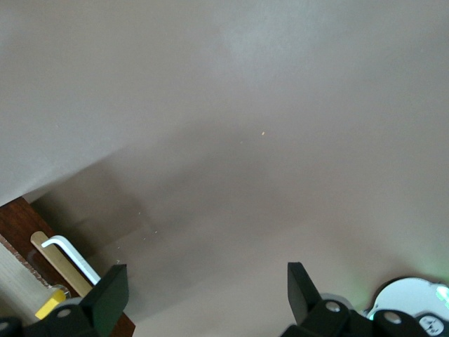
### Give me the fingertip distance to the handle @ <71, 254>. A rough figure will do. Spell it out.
three hundred eighty millimetres

